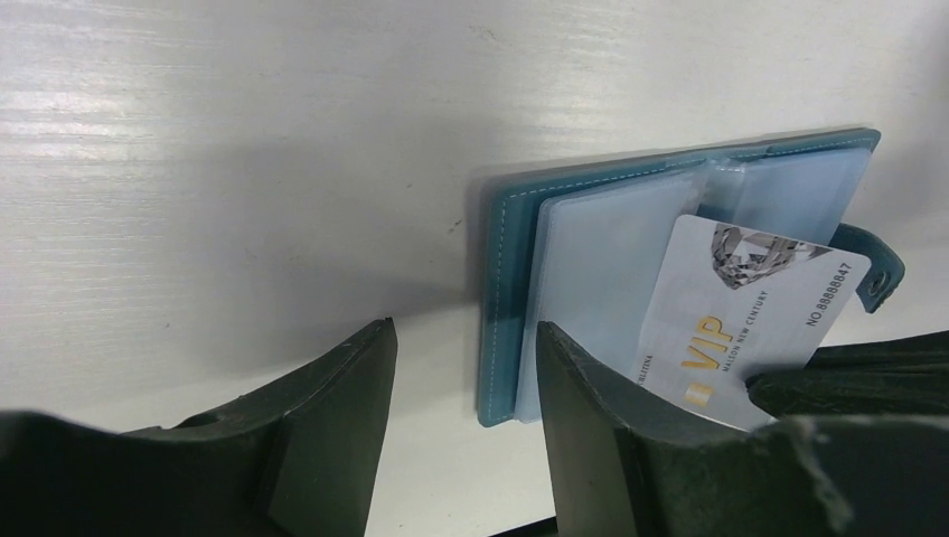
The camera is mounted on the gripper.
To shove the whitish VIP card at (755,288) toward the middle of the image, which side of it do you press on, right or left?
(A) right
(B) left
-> A
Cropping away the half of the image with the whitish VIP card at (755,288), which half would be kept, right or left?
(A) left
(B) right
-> A
